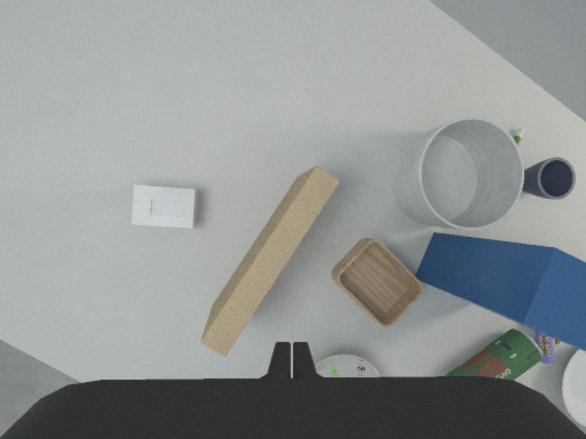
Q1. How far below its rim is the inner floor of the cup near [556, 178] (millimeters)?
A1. approx. 46 mm

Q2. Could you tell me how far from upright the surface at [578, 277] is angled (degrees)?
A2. approx. 90 deg

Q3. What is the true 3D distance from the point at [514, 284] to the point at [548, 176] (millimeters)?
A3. approx. 281 mm

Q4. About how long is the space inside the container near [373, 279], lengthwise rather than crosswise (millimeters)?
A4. approx. 99 mm

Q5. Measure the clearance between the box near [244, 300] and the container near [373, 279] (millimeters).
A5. approx. 85 mm

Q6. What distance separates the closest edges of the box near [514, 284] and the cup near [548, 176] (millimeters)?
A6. approx. 102 mm

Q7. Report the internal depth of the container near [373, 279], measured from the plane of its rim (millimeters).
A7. approx. 33 mm

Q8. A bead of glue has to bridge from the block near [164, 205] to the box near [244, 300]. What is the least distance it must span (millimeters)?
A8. approx. 76 mm

